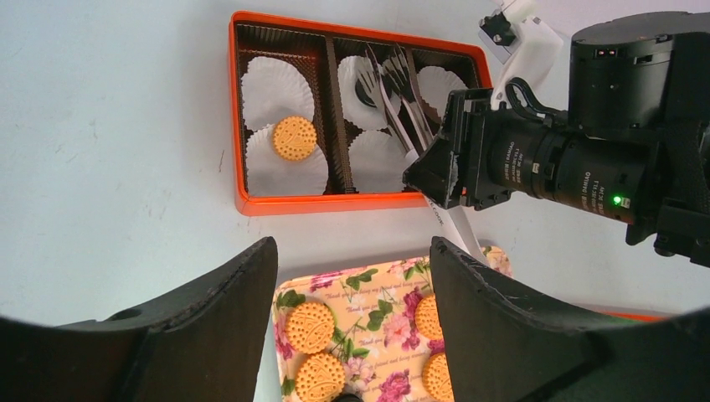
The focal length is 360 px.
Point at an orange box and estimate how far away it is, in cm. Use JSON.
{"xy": [331, 203], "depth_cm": 34.9}
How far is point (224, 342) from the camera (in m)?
0.090
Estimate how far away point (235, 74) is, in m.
0.345
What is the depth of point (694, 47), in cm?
16.6
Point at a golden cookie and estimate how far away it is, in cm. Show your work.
Location: (321, 373)
Endpoints: (296, 377), (344, 377)
Apparent size = 344 - 296 = 48 px
Actual size ≈ 4.6 cm
Depth = focal length · actual size / apparent size = 360 · 4.6 / 48 = 34.5 cm
